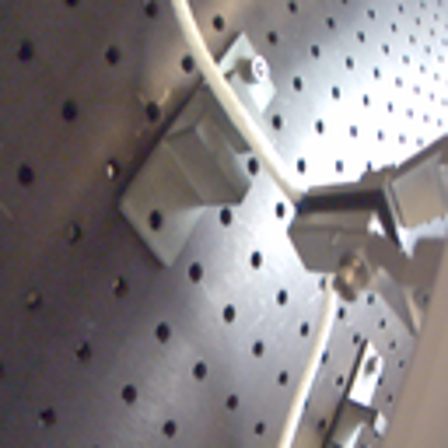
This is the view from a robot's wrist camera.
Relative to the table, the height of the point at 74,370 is 0.0 centimeters.
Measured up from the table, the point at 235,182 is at 2.8 centimeters.
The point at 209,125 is 2.8 centimeters above the table.
